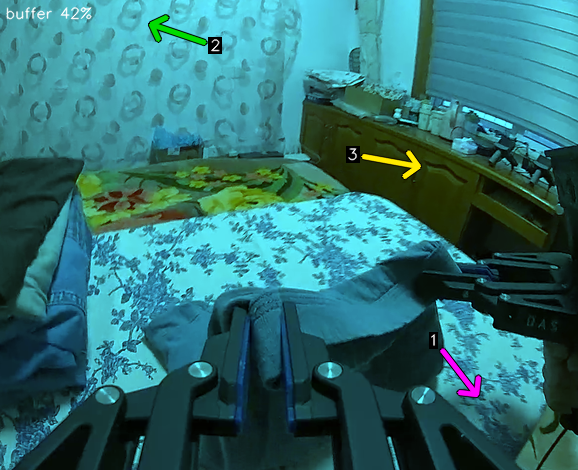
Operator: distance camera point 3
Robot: Close to 4.8 feet.
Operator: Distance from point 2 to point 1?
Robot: approx 7.1 feet
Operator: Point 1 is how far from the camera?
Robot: Point 1 sits about 0.7 feet away.
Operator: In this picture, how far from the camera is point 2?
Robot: Depth: 4.7 feet.
